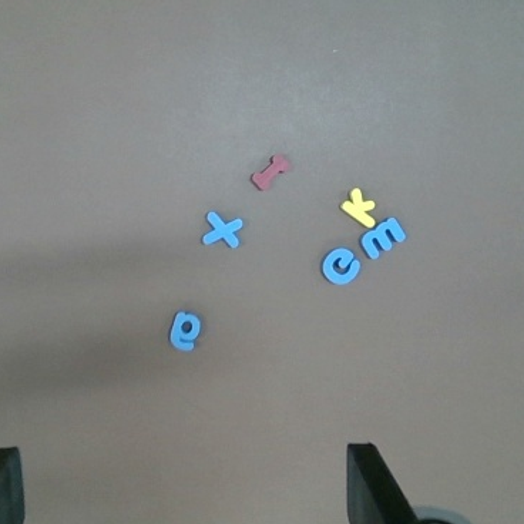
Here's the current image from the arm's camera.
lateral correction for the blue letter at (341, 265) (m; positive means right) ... +0.120
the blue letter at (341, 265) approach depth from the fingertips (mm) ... 331
